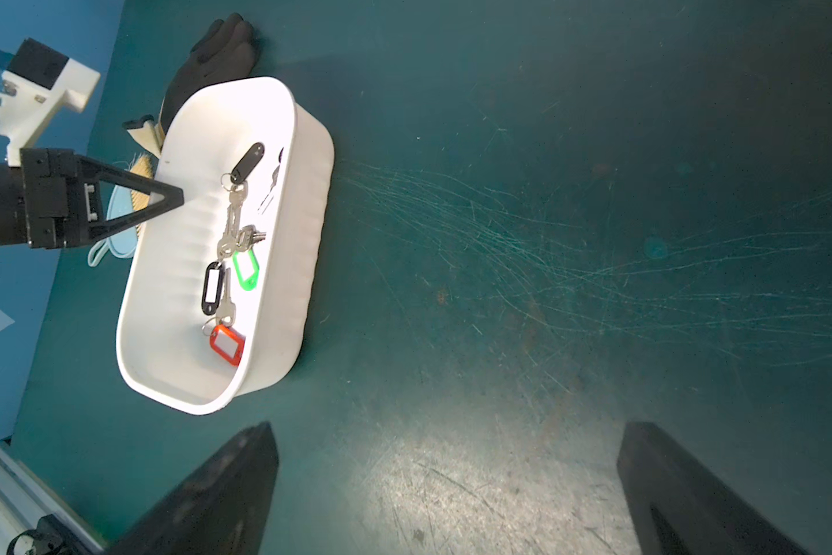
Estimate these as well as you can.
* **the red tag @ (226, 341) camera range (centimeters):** 36.7
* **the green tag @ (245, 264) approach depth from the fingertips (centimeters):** 26.5
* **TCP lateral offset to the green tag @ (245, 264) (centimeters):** left 19.6
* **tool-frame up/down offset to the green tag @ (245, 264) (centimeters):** down 10.4
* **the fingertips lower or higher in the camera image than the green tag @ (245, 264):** lower
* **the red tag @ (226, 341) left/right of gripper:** left
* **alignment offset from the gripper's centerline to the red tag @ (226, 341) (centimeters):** left 20.8 / down 15.8
